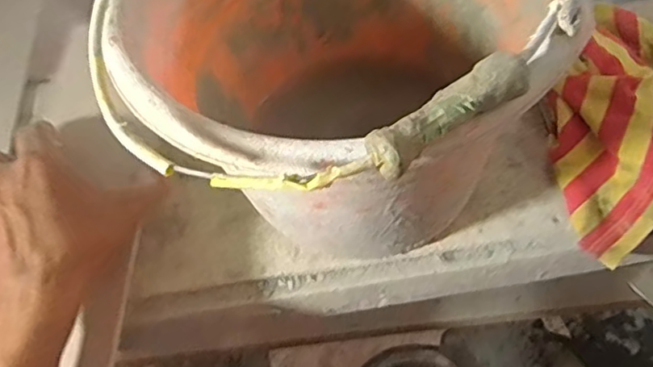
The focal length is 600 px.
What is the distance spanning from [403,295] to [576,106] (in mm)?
200

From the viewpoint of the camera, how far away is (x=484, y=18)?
0.444 metres

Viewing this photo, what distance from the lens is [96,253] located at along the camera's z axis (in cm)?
39.7

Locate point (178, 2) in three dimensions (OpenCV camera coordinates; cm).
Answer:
(-9.6, -11.8, 39.8)

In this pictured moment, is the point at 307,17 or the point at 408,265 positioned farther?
the point at 307,17

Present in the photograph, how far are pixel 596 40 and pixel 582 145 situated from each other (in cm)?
9.4

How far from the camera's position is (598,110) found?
43.3cm

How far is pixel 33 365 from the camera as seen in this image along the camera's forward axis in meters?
0.346

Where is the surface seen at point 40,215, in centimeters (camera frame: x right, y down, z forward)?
(-17.3, 1.9, 39.0)

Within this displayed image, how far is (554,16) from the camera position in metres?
0.286

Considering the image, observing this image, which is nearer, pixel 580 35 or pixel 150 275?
pixel 580 35

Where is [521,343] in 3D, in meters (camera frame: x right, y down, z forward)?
(0.489, 0.399, 1.487)

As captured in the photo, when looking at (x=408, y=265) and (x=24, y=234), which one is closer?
(x=24, y=234)

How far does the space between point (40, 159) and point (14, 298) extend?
9.4 cm

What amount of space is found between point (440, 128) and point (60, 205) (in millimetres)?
264

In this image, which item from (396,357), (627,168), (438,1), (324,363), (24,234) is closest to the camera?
(24,234)

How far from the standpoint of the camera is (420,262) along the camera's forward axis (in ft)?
1.489

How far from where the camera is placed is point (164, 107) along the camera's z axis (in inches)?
11.46

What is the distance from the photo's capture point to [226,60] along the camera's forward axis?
18.24 inches

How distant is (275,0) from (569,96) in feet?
0.806

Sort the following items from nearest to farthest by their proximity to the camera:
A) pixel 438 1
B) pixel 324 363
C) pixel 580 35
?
pixel 580 35
pixel 438 1
pixel 324 363

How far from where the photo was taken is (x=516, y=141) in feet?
1.658
